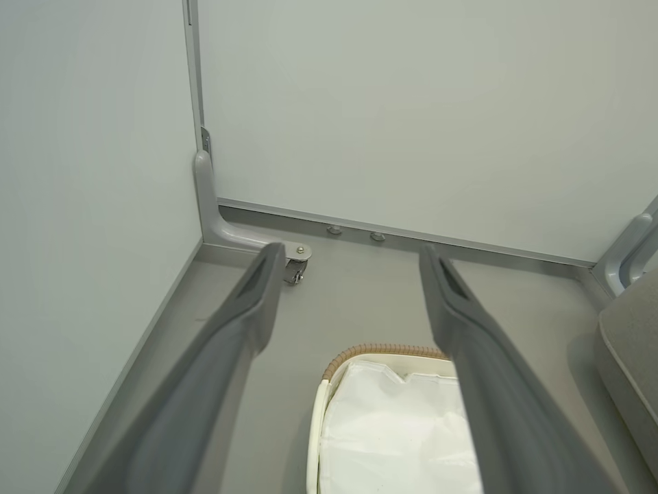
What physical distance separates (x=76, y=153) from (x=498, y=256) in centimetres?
91.7

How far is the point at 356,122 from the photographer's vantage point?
62.1 centimetres

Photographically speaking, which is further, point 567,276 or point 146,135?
point 567,276

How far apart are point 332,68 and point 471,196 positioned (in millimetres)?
391

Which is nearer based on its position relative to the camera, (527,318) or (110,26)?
(110,26)

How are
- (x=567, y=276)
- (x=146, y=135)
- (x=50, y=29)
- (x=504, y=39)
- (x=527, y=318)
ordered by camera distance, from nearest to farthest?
1. (x=50, y=29)
2. (x=146, y=135)
3. (x=504, y=39)
4. (x=527, y=318)
5. (x=567, y=276)

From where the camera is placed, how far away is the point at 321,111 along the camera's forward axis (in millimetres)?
613

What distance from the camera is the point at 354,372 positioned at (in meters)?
0.44

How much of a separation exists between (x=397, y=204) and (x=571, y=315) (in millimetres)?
497

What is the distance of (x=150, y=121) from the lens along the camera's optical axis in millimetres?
400

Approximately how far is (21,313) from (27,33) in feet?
0.69

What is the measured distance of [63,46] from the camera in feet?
0.83

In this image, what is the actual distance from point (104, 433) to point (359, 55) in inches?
27.17

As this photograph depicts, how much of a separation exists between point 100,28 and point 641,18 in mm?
747

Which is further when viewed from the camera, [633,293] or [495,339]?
[633,293]

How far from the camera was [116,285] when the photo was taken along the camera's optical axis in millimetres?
399

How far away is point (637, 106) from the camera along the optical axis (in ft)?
1.83

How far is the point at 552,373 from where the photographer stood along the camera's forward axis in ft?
2.09

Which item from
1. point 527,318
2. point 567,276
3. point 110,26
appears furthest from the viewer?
point 567,276

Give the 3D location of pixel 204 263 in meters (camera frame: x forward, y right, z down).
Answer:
(0.723, -0.263, 0.033)

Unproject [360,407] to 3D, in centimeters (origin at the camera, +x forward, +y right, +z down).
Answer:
(46.0, 4.5, 21.9)

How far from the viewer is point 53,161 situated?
27.1cm

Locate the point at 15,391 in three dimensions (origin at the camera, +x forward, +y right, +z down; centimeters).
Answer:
(27.4, -25.7, 11.9)
